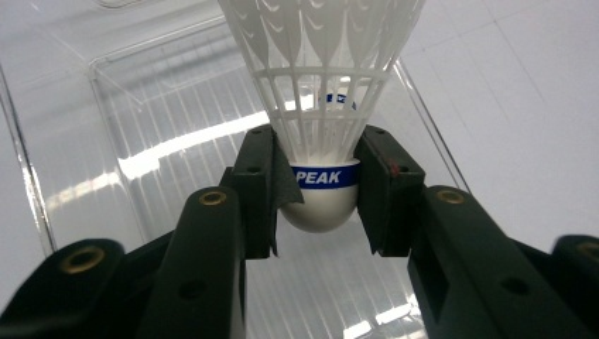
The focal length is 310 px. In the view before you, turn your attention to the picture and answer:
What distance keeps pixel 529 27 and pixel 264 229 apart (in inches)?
13.34

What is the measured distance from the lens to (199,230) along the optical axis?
0.065 metres

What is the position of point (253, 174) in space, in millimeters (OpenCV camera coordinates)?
(-12, 1, 78)

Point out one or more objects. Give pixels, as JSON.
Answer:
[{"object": "white feathered shuttlecock", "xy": [321, 106]}]

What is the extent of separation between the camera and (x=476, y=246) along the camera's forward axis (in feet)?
0.204

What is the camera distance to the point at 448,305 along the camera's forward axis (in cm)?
6.3

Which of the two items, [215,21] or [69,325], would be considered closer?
[69,325]

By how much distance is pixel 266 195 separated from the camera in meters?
0.079

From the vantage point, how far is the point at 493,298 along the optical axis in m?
0.051

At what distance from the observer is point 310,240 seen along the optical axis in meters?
0.226

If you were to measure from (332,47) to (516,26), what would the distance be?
0.307 metres

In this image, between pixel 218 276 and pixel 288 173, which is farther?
pixel 288 173

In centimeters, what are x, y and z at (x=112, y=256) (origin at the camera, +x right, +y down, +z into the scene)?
(-3.6, 1.7, 5.8)

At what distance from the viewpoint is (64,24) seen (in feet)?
0.874

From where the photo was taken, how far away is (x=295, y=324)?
19.9 centimetres

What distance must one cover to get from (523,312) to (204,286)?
0.053 m

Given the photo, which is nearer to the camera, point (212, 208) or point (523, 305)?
point (523, 305)
